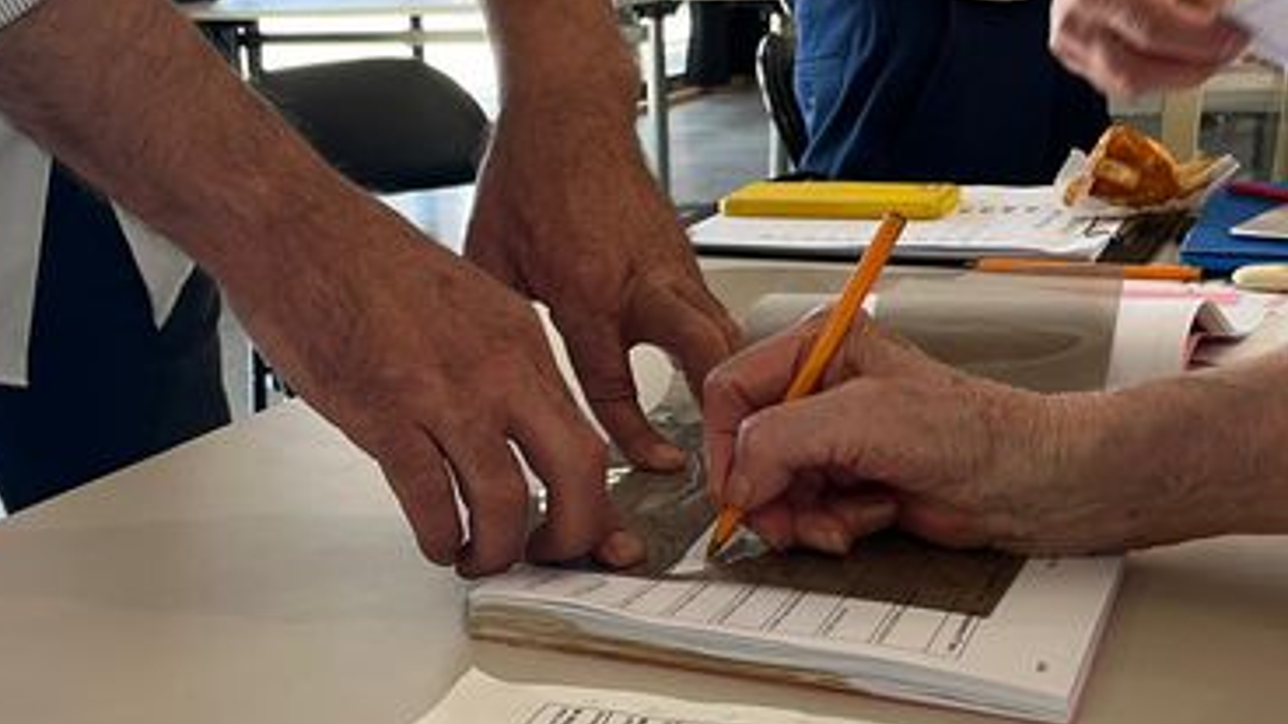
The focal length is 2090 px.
true length of the white paper located at (929, 236): 0.28 m
the white paper located at (929, 236) depth (from camera): 1.34 m
